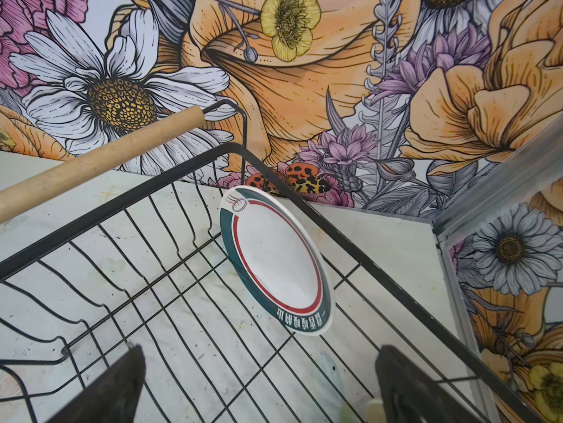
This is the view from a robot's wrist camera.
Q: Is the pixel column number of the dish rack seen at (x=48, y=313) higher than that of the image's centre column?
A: No
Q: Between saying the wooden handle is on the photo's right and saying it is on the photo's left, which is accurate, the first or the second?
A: The second
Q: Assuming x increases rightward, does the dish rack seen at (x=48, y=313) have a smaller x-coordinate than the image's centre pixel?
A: Yes
